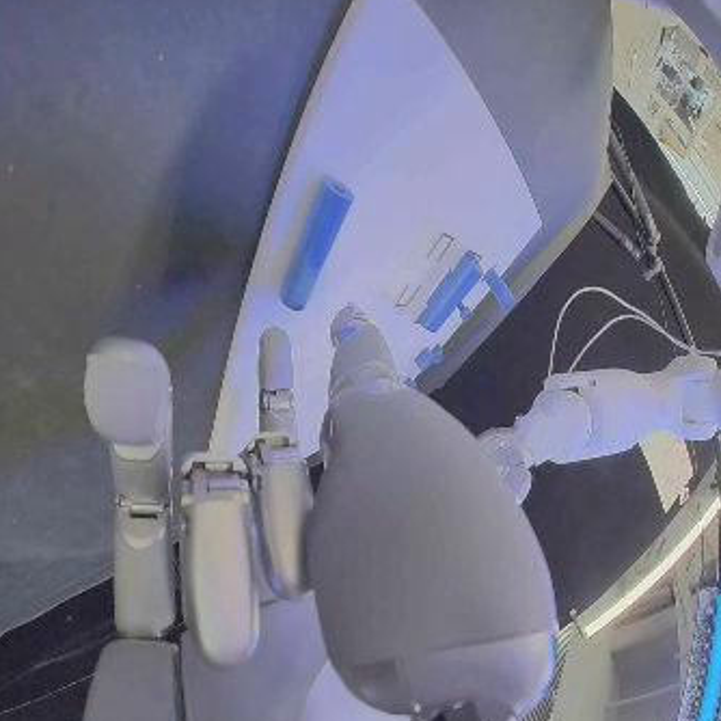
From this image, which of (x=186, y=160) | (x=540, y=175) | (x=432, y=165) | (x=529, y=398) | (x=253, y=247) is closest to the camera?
(x=186, y=160)

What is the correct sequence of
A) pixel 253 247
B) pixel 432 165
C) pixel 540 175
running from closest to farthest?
pixel 253 247 < pixel 432 165 < pixel 540 175

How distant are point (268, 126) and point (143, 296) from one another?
68 mm

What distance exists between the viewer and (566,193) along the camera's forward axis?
1.082ft

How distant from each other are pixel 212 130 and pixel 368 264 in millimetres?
112

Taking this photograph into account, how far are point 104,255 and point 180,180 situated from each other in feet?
0.10

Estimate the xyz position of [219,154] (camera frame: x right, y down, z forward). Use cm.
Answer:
(-4.4, -5.6, 8.1)

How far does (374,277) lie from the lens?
7.41 inches

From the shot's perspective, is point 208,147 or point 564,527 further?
point 564,527

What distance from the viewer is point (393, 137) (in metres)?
0.12

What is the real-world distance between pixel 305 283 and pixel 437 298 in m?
0.13

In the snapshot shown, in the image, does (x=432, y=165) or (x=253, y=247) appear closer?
(x=253, y=247)

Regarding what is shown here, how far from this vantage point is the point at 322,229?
0.11 m

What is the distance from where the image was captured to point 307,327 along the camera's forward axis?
181 mm

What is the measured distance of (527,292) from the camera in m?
0.74

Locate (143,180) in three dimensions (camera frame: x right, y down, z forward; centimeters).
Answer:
(-6.3, -4.7, 6.7)

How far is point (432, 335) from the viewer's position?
36.3 centimetres

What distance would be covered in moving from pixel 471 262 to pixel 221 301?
172 mm

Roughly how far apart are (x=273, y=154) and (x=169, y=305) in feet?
0.21

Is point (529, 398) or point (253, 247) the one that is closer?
point (253, 247)

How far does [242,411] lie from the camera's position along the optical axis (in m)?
0.20

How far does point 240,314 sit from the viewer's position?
0.14m

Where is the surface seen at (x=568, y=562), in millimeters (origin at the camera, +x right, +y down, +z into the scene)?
(844, 588, 868)
